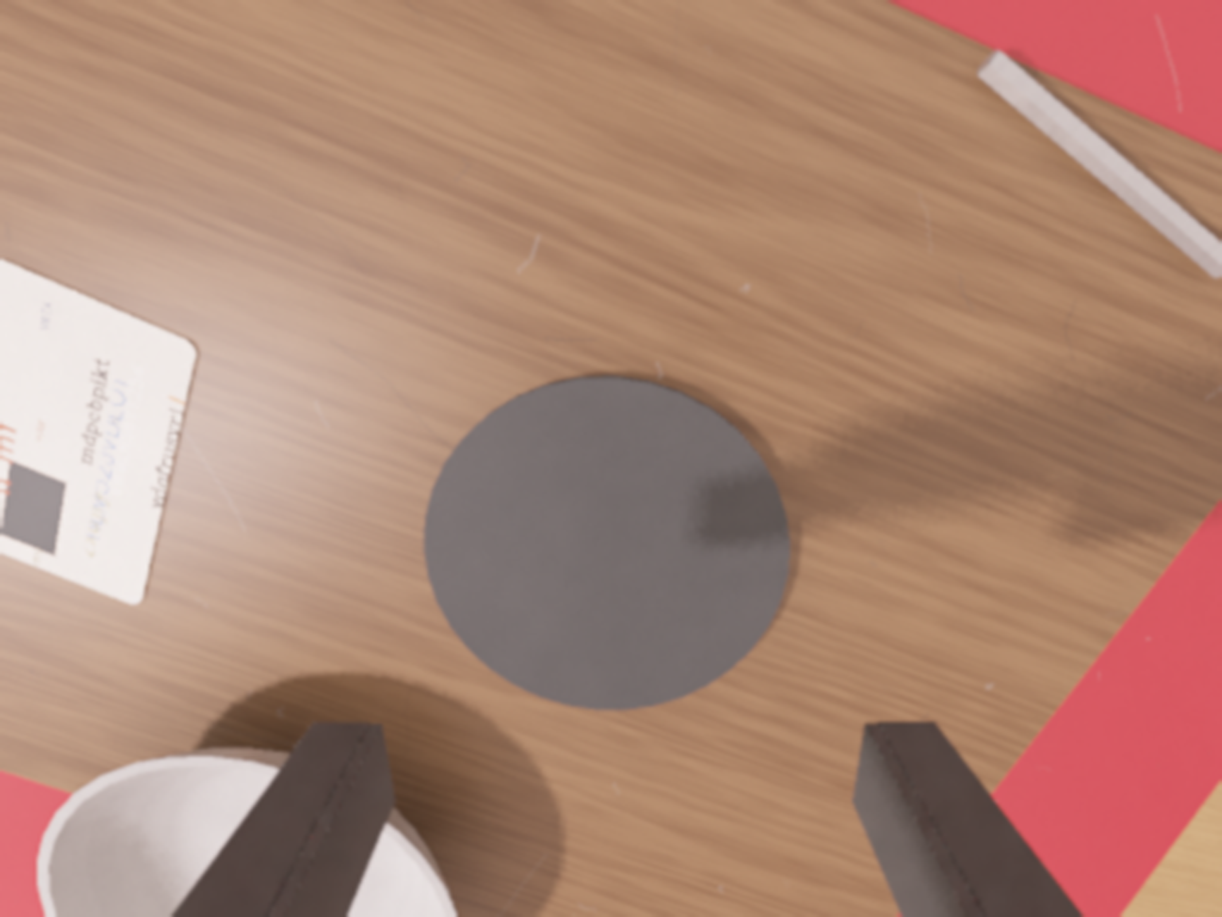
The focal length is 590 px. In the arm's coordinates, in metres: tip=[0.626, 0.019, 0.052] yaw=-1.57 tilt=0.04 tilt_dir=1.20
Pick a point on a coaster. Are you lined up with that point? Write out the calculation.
Coaster: pixel (607, 543)
Going straight down, the gripper lands at: (629, 571)
Gap right in the image ≈ -0.006 m
Gap up in the image ≈ 0.008 m
Image right, in the arm's axes = (cos(yaw), sin(yaw)) = (cos(-1.57), sin(-1.57)) = (0.001, -1.000)
Image up, in the arm's axes = (-sin(yaw), cos(yaw)) = (1.000, 0.001)
Move = gap right × image right + gap up × image up = -0.006 × (0.001, -1.000) + 0.008 × (1.000, 0.001) = (0.008, 0.006) m
Goal = tip + move = (0.626, 0.019) + (0.008, 0.006) = (0.634, 0.025) m
Length of the move = √(0.008² + 0.006²) = 0.010 m
Lined up (within 0.02 m)? 0.010 < 0.02, so yes
